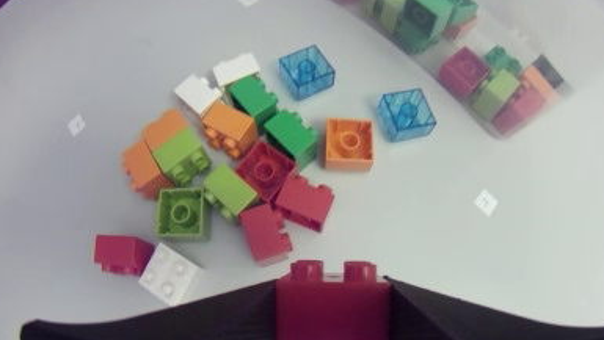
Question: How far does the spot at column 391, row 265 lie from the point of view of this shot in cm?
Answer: 22.5

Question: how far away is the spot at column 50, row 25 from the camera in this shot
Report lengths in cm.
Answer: 33.0

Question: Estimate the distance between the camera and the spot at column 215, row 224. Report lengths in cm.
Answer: 23.8

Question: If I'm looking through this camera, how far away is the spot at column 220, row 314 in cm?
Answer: 6.7

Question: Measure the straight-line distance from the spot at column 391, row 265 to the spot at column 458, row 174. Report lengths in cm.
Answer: 8.7

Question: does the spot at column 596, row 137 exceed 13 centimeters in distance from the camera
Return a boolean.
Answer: True

